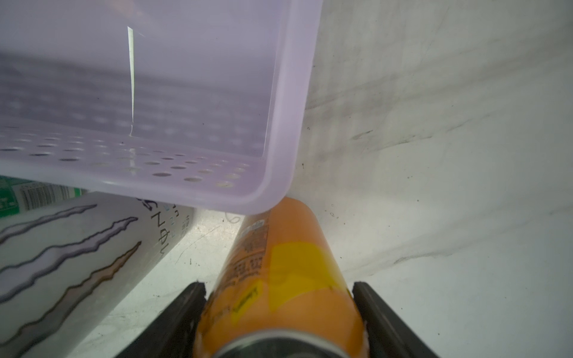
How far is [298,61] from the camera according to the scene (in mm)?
71

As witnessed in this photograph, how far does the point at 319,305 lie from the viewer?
64mm

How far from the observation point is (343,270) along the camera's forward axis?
0.578 feet

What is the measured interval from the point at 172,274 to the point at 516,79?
0.308 m

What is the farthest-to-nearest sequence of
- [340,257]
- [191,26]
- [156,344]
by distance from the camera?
[340,257]
[191,26]
[156,344]

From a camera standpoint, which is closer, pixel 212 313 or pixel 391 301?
pixel 212 313

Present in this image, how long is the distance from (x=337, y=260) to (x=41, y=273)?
0.173 m

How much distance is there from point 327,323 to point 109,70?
0.667 ft

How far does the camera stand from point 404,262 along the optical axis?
174 mm

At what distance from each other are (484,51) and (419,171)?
0.290 ft

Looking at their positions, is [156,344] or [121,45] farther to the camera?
[121,45]

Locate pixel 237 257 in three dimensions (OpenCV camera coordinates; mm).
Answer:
(-19, 32, 90)

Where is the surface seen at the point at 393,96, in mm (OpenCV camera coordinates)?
(85, -57, 149)

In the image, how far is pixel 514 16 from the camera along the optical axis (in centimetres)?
13.8

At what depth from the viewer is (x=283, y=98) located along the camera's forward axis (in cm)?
7.4

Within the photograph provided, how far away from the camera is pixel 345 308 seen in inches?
2.71

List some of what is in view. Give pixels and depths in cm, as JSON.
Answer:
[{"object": "orange can", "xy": [288, 272], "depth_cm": 7.4}]

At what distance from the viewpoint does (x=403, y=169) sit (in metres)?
0.159
